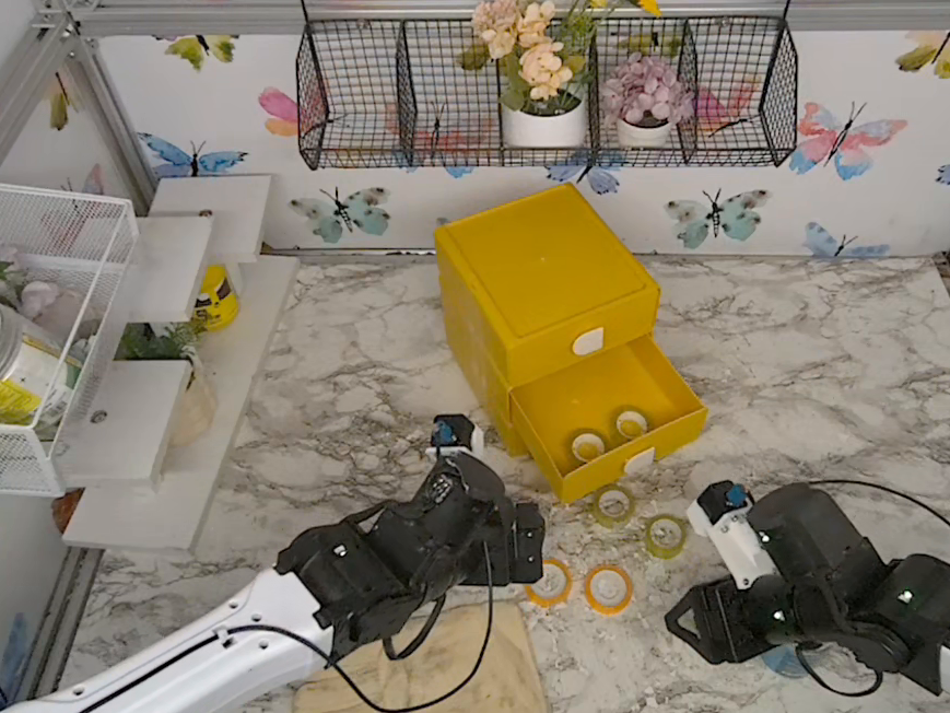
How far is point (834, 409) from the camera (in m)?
1.069
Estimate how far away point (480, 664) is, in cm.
86.5
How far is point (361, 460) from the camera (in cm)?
102.3
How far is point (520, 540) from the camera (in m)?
0.719
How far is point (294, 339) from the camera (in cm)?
114.5
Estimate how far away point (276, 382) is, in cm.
109.7
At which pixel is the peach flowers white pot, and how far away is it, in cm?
(535, 48), 81.9 cm
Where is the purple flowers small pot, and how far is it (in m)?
(644, 94), 0.887 m
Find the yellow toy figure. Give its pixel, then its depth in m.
(221, 305), 1.095 m
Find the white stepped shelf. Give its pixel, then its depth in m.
(154, 448), 0.840 m
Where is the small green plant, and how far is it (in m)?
(137, 342), 0.975 m
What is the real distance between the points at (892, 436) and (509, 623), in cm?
54.2
